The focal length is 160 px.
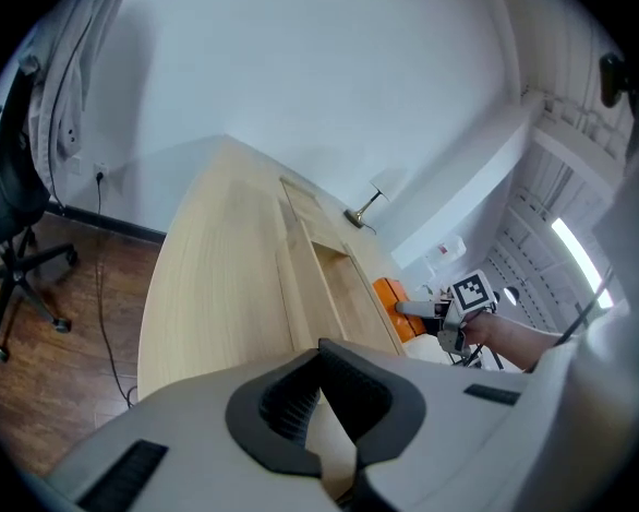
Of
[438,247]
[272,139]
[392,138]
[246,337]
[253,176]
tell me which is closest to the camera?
[246,337]

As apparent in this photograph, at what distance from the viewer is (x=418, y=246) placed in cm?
130.1

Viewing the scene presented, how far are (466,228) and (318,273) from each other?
2.509 m

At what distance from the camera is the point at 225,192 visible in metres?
0.292

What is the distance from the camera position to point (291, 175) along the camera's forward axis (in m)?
0.706

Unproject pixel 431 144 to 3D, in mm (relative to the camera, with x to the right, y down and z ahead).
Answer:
(757, -765, 881)

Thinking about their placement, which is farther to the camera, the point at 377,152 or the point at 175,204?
the point at 377,152

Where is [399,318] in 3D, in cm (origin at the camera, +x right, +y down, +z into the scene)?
(16.6, 12.8, 30.7)

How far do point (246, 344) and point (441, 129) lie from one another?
1445mm

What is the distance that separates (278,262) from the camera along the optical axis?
25.6cm

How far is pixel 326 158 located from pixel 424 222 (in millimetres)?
864

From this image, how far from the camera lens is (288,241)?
0.250 meters

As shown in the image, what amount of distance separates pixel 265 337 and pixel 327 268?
0.165 meters

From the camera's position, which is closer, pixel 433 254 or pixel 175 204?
pixel 175 204

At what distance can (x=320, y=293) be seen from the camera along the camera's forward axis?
0.571 ft

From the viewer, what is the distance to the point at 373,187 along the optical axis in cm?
102.8

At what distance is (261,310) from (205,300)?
0.064m

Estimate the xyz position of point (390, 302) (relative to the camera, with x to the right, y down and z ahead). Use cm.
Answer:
(15.0, 9.8, 32.1)

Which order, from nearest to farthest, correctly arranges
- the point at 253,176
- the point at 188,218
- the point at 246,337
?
the point at 246,337, the point at 188,218, the point at 253,176

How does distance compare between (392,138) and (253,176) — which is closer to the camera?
(253,176)

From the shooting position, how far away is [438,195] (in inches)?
41.81

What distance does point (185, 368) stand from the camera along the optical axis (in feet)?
0.311

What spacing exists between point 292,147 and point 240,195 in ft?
1.765
